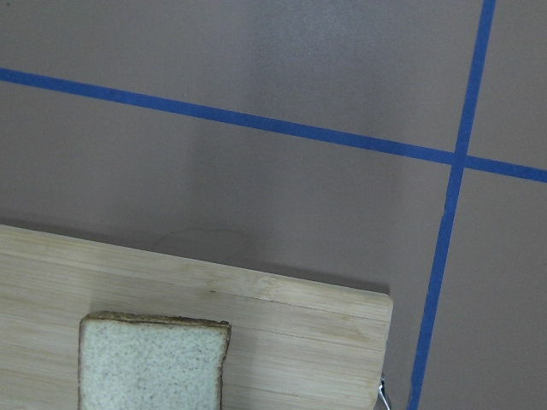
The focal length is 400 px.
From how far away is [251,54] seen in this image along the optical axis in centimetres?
31.6

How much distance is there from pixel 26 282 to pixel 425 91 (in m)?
0.344

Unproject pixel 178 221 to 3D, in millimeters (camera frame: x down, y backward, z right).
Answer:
(14, -317, -77)

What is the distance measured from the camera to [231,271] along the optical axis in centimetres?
30.1

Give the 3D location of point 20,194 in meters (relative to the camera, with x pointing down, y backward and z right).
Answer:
(-0.008, -0.317, -0.205)

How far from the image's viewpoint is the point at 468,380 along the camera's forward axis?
1.041 feet

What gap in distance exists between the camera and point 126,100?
1.038 ft

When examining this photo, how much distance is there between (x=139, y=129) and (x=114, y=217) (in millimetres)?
74

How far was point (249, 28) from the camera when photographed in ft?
1.038

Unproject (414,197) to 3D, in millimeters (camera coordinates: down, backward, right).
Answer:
(-5, -317, 112)

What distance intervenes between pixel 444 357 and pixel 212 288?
7.62 inches

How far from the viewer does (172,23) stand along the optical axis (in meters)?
0.316

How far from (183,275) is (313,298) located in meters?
0.100

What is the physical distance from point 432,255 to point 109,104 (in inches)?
11.23

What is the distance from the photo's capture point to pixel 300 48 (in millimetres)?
316

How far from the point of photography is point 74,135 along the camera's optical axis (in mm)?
317

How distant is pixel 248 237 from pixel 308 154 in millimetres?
83

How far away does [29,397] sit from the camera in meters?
0.302
